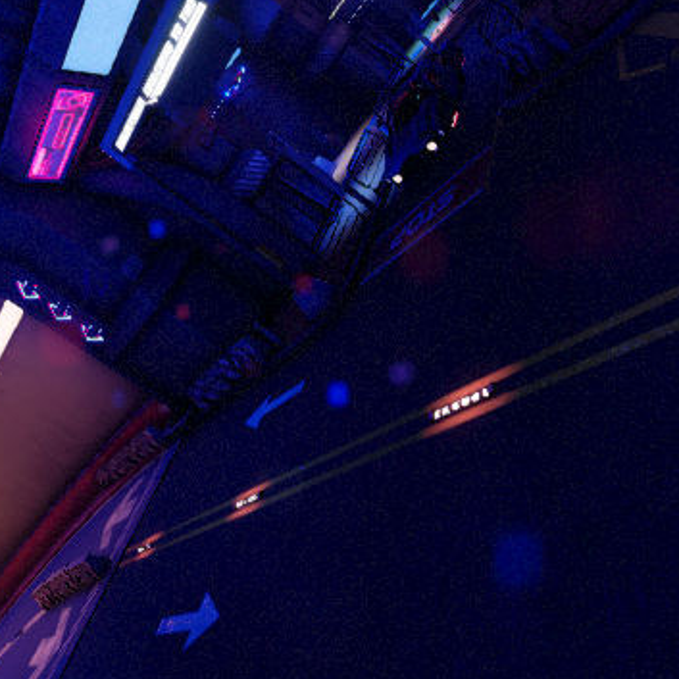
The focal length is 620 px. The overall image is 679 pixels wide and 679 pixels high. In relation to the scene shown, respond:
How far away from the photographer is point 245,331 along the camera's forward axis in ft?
69.3

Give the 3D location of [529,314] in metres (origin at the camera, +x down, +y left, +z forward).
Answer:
(-0.39, -2.55, 9.18)

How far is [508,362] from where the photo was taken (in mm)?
8886

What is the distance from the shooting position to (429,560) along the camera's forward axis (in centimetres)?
777

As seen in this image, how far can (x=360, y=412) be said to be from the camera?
38.2 ft

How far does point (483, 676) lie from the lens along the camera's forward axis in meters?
6.24

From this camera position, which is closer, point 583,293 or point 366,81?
point 583,293

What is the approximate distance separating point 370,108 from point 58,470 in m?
24.3

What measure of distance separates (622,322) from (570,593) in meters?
3.12

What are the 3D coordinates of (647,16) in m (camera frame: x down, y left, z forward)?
(-5.89, -5.42, 11.88)

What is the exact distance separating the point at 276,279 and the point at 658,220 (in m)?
14.5

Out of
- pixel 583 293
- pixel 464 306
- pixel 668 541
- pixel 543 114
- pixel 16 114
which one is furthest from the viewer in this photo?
pixel 16 114

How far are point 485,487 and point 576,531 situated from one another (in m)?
1.45

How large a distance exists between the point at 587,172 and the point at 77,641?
17.7 meters

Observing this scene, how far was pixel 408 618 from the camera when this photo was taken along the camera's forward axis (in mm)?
7462

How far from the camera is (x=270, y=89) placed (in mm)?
30519

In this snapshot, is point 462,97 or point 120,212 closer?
point 462,97

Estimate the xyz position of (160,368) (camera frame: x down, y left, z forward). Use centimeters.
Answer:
(103, 668, 2201)

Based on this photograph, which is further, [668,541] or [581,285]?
[581,285]

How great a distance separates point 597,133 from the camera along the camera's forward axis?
1075cm

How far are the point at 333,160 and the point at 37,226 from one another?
53.3 ft

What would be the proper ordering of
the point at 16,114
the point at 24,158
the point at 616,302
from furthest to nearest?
1. the point at 24,158
2. the point at 16,114
3. the point at 616,302

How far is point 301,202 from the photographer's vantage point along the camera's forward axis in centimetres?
2214
